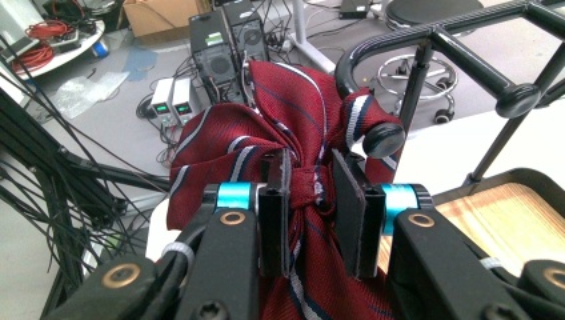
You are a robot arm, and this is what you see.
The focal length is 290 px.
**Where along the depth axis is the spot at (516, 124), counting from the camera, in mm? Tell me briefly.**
Close to 197 mm.

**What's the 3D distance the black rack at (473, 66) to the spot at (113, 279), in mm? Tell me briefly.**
~128 mm

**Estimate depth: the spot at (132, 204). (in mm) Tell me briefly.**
1122 mm from the camera.

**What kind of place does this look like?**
It looks like a cluttered workshop or lab with cables and equipment on a grey floor.

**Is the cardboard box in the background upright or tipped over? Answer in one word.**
Upright

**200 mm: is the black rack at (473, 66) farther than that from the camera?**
no

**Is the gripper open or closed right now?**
Closed on the fabric

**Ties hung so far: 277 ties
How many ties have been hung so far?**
So far, 277 ties have been hung.

